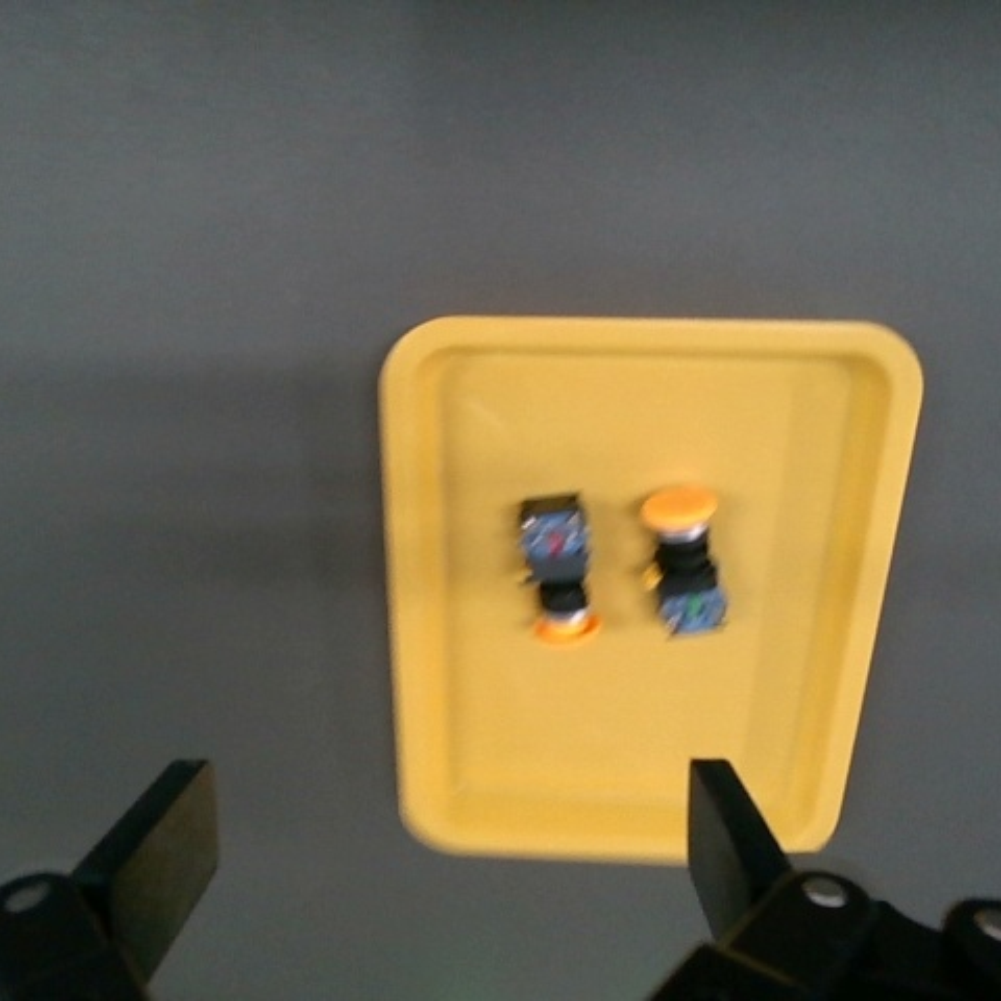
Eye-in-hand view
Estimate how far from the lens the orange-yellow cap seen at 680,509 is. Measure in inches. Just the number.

16.8

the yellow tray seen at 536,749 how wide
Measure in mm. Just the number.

270

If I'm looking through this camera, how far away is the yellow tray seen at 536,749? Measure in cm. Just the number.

51.3

